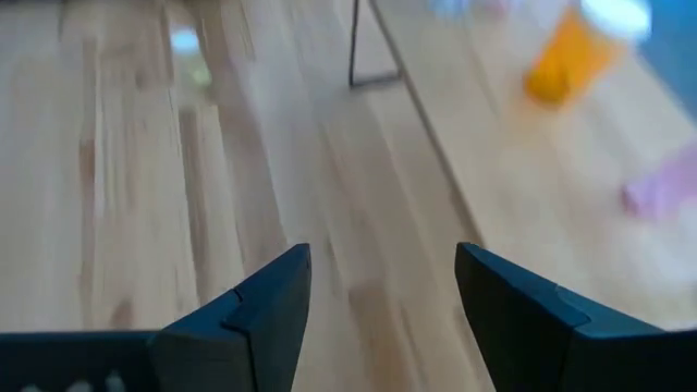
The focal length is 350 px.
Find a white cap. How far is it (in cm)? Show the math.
Pixel: (615, 26)
Edge pixels: (589, 21), (650, 21)
Size in pixels = 650 − 589 = 61 px
Real size ≈ 3.6 cm
Distance = focal length × real size ÷ size in pixels = 350 × 3.6 ÷ 61 = 20.7 cm
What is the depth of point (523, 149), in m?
0.236
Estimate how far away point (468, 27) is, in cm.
27.4
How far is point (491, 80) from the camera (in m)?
0.257
